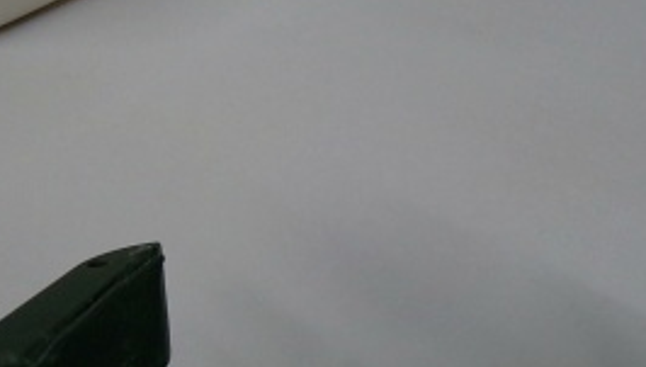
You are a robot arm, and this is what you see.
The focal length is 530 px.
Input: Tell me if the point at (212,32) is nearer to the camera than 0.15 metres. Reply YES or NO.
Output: NO.
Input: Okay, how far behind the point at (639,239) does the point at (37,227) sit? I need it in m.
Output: 0.048 metres.
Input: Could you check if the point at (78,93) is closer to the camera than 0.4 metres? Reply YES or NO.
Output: YES.
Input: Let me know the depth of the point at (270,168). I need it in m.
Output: 0.198 metres.
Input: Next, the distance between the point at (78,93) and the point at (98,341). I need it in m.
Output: 0.211 metres.
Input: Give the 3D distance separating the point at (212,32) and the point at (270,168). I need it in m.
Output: 0.111 metres.
